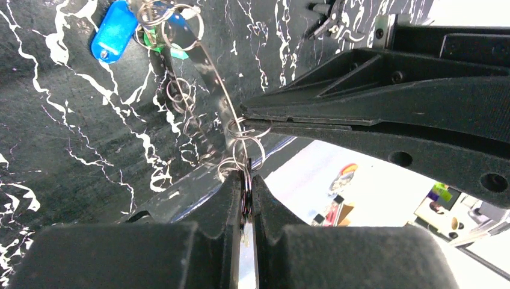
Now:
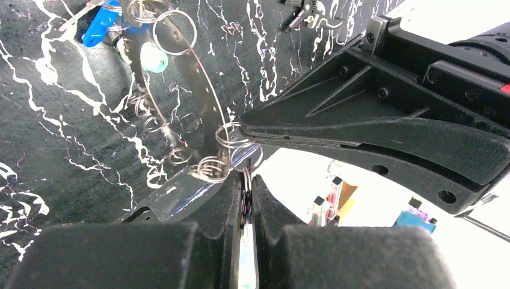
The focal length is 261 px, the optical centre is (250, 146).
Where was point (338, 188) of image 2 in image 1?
[339, 207]
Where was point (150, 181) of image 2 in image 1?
[153, 183]
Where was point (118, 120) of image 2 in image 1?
[128, 112]
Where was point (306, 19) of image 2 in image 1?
[331, 29]
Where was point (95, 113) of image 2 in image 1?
[104, 102]
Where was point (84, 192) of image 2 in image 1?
[81, 190]
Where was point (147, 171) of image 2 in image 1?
[151, 173]
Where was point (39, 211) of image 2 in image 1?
[29, 207]
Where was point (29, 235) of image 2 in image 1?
[13, 233]
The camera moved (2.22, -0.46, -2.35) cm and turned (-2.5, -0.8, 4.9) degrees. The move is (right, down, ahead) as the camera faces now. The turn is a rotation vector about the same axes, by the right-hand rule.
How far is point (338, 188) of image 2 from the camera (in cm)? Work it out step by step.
Match in image 1: (339, 207)
Lens distortion: small
Corrected for the turn = (339, 207) rotated by (2.5, 0.8, -4.9) degrees = (347, 187)
Disparity in x = 347 - 338 = 9 px, too small to triangulate
Depth by eye ≈ 95.4 cm
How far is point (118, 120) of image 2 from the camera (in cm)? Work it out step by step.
Match in image 1: (128, 112)
Lens distortion: small
Corrected for the turn = (128, 112) rotated by (2.5, 0.8, -4.9) degrees = (129, 111)
Disparity in x = 129 - 118 = 11 px
Pixels from centre = 129 - 250 = -121 px
Depth = (focal length × move right - pixels from centre × move ahead) / disparity = (261 × 2.22 - (-121) × (-2.35)) / 11 = (579.42 - 284.35) / 11 = 295.07 / 11 = 26.8 cm
